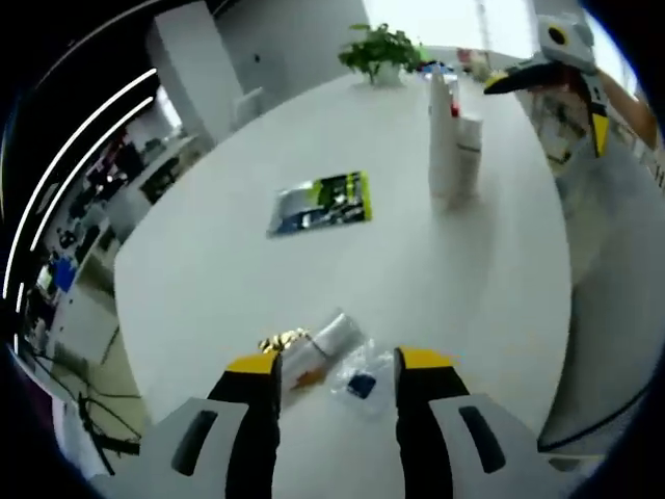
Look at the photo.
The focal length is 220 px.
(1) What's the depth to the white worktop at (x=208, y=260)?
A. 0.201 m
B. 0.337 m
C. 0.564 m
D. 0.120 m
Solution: B
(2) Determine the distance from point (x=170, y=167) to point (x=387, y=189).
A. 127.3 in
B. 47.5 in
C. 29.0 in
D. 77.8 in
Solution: A
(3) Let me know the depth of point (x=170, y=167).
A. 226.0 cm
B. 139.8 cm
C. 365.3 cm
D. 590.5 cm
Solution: A
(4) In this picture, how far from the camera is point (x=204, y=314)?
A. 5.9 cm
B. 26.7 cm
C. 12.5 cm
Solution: B
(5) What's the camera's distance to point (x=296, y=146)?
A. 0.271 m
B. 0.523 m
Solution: B
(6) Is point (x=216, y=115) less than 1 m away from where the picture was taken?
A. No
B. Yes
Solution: A
